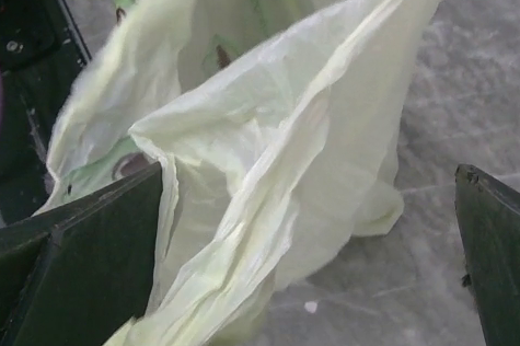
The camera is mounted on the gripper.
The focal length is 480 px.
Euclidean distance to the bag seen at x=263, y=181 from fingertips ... 1.1 inches
